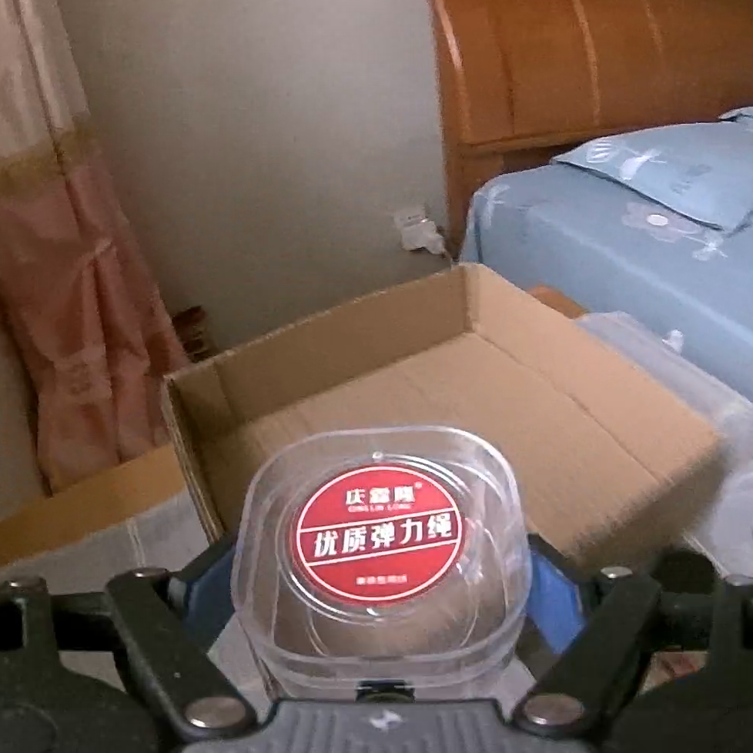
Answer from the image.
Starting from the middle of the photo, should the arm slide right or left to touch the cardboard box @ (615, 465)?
Right.

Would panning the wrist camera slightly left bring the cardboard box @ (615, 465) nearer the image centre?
No.

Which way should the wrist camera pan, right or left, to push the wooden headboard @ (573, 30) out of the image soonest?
Left.

